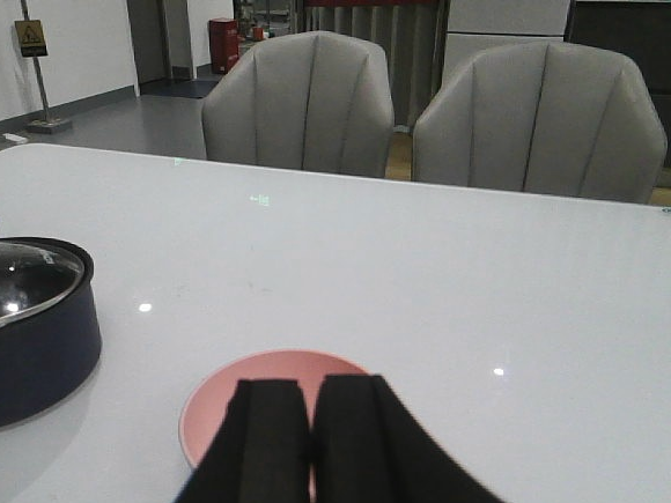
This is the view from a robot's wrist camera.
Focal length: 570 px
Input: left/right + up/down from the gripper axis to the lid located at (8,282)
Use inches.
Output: 8.8 left, then 3.7 down
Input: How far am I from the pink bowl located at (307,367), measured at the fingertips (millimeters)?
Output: 295
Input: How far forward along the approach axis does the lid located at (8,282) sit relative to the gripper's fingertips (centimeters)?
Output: 29.9
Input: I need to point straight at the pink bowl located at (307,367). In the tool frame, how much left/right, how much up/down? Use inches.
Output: 0.1 right, then 5.6 down
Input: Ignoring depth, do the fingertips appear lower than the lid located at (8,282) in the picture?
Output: yes
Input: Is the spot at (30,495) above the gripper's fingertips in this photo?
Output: no
